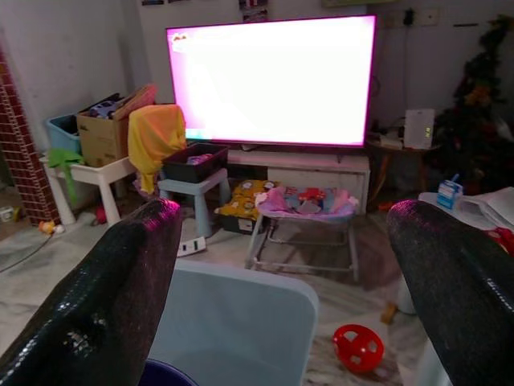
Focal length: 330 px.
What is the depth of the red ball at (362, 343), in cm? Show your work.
Real size ≈ 13.6 cm
Edge pixels: (339, 359), (377, 334)
Apparent size = √((377 − 339)² + (359 − 334)²) = 45 px
Depth = focal length × real size ÷ apparent size = 330 × 13.6 ÷ 45 = 99.7 cm
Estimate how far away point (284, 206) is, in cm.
152.0
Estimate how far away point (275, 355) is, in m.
0.44
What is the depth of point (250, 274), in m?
0.43
